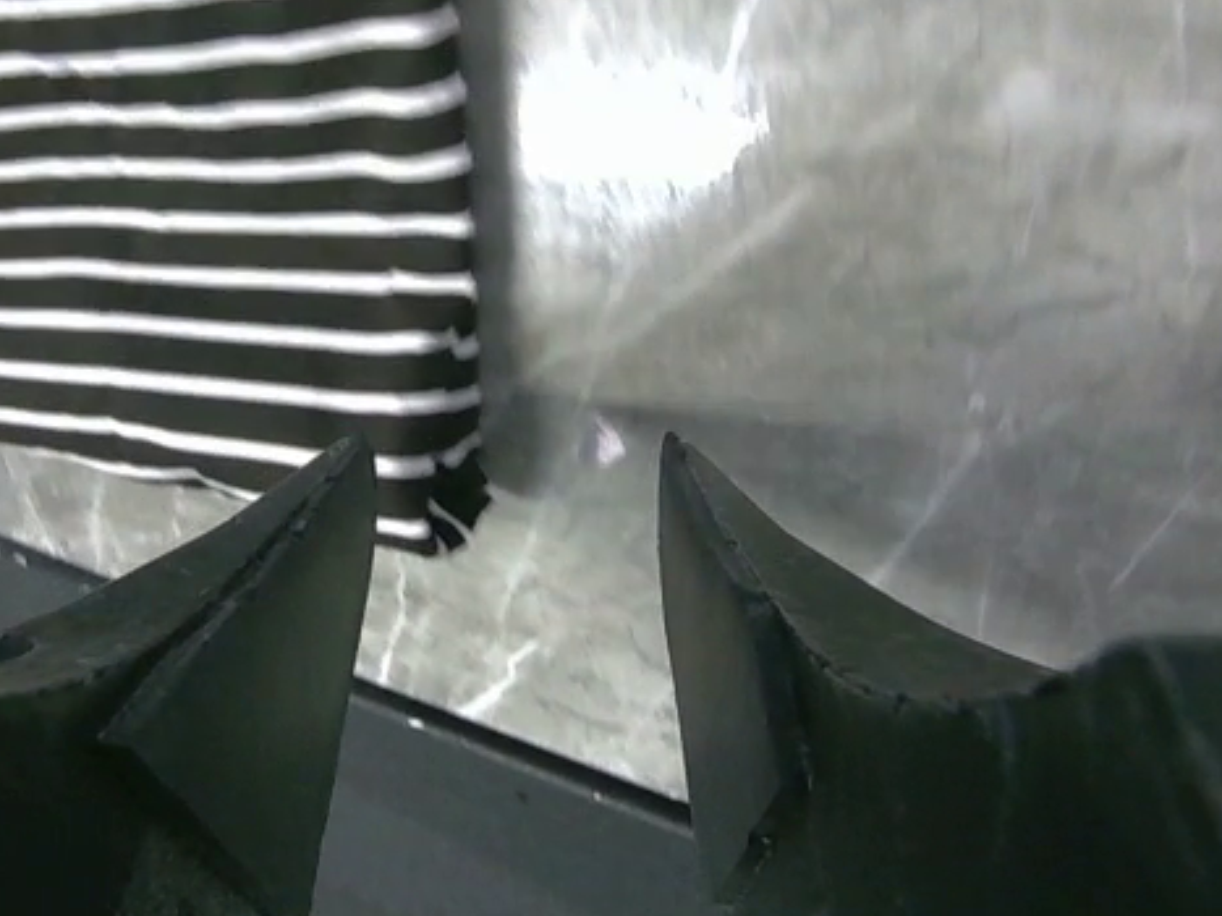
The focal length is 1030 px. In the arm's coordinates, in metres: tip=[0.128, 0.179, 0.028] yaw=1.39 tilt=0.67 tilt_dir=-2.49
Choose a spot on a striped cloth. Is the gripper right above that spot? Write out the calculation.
Striped cloth: pixel (77, 92)
Where the gripper would land: (583, 404)
Error right in the image ≈ -0.086 m
Error up in the image ≈ 0.044 m
Image right, in the arm's axes = (cos(yaw), sin(yaw)) = (cos(1.39), sin(1.39)) = (0.180, 0.984)
Image up, in the arm's axes = (-sin(yaw), cos(yaw)) = (-0.984, 0.180)
Move = error right × image right + error up × image up = -0.086 × (0.180, 0.984) + 0.044 × (-0.984, 0.180) = (-0.059, -0.077) m
Goal = tip + move = (0.128, 0.179) + (-0.059, -0.077) = (0.069, 0.102) m
Length of the move = √((-0.059)² + (-0.077)²) = 0.097 m
Lined up (within 0.02 m)? 0.097 ≥ 0.02, so no
